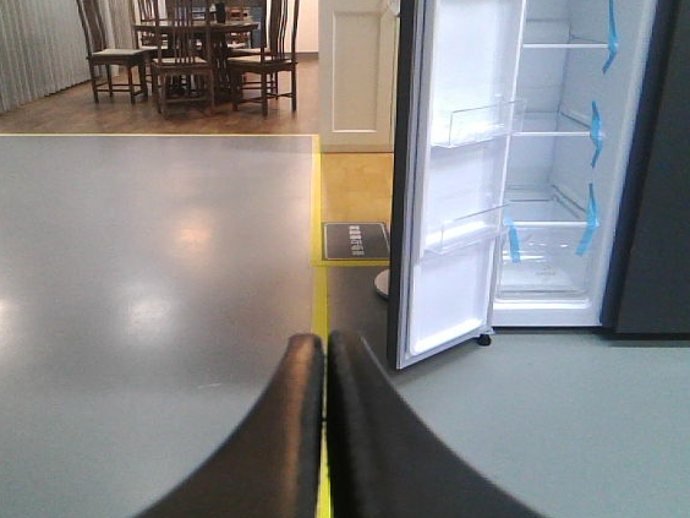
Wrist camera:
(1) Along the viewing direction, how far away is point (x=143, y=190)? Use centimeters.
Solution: Roughly 330.5 cm.
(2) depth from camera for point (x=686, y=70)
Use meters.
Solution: Roughly 1.576 m.
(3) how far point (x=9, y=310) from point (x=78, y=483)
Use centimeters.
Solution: Roughly 95.2 cm.
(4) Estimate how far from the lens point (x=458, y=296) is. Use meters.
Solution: Roughly 1.718 m.
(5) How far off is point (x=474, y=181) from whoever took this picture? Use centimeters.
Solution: Roughly 159.2 cm.
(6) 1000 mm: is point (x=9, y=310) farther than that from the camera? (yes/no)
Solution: Yes.
